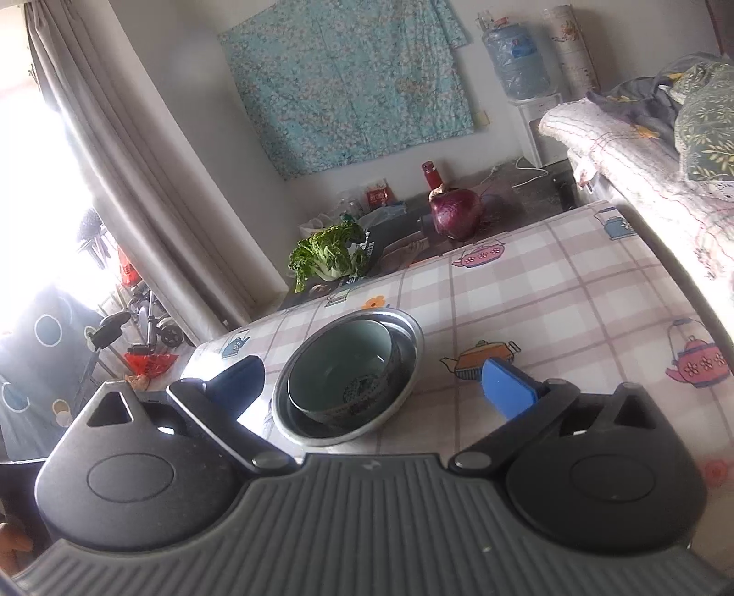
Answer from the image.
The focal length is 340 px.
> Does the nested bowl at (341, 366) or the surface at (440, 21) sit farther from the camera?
Probably the surface at (440, 21).
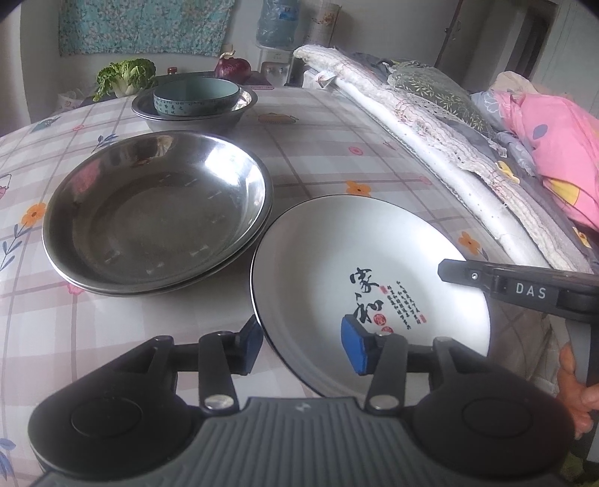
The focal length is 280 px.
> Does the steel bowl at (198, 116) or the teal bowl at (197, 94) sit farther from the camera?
Probably the teal bowl.
